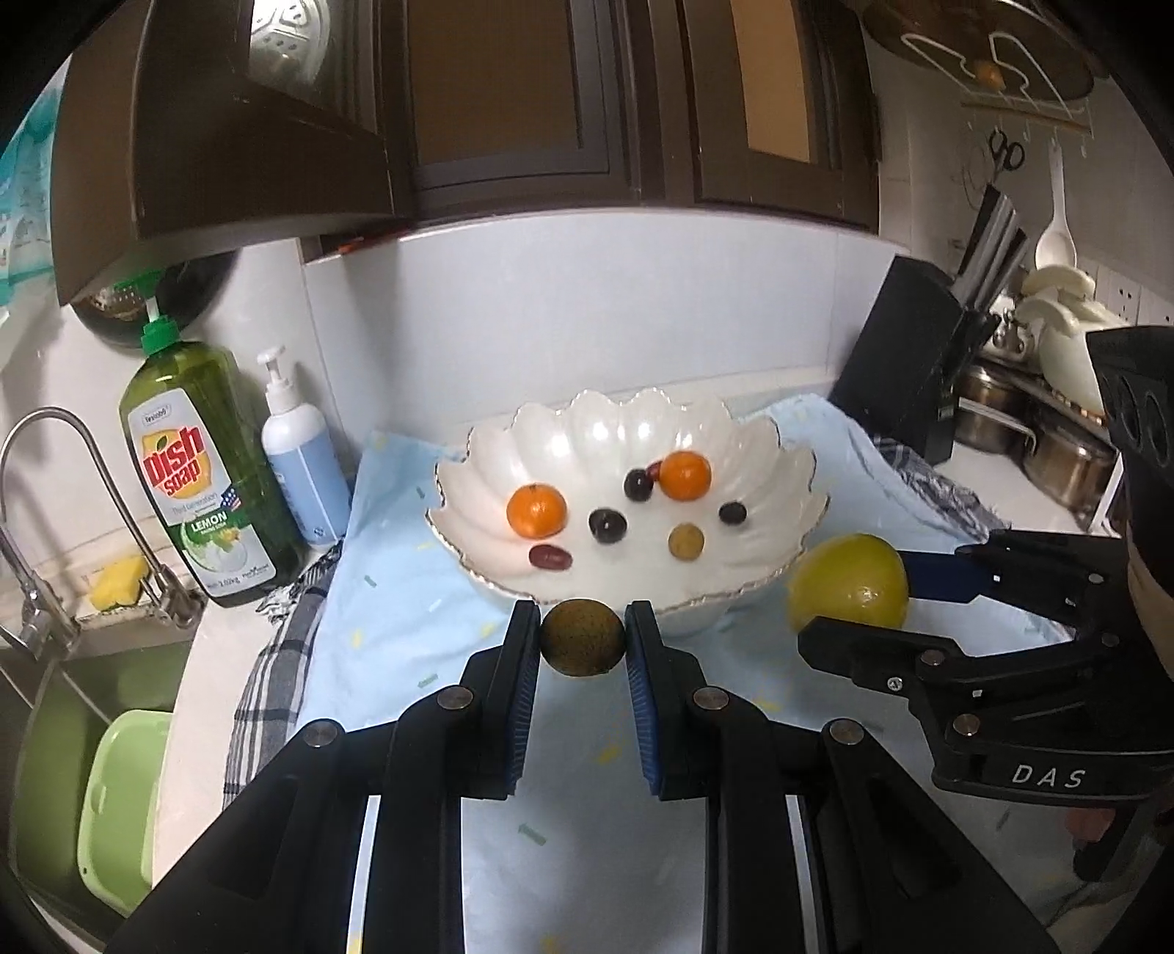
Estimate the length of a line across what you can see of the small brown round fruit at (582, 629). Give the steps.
Physical size ~ 2.1 cm
Endpoints: (582, 599), (582, 677)
Size in the image = 677 - 599 = 78 px
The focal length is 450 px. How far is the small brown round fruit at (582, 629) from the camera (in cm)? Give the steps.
Depth = focal length * physical size / size in the image = 450 * 2.1 / 78 = 12.1 cm
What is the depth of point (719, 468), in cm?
38.7
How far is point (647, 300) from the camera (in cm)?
41.7
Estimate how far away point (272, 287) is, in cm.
29.1
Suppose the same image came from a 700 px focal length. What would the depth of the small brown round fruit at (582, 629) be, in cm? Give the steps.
Depth = focal length * physical size / size in the image = 700 * 2.1 / 78 = 18.8 cm
